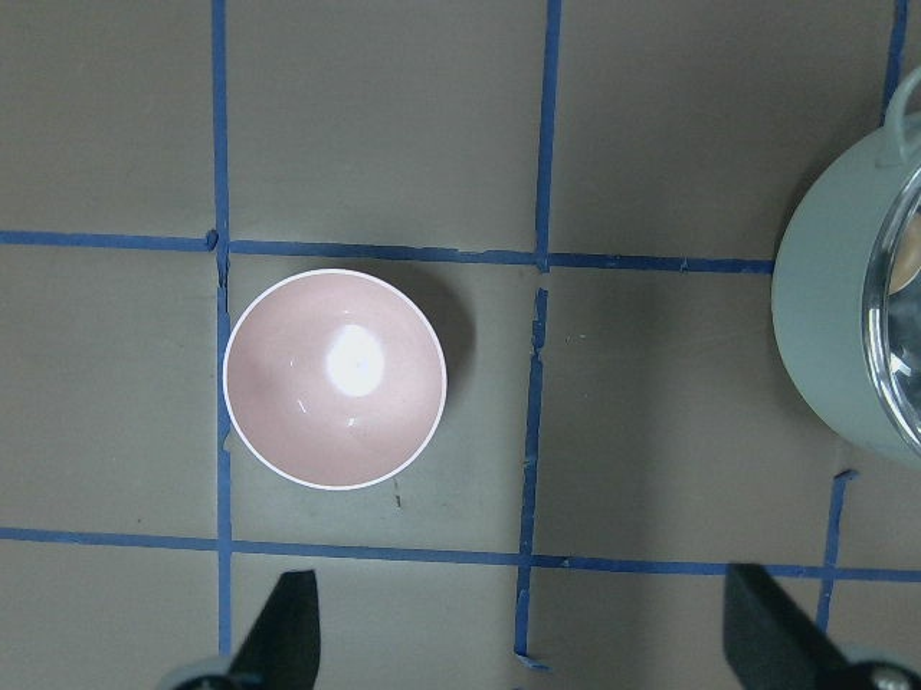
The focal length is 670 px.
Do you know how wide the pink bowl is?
Roughly 151 mm.

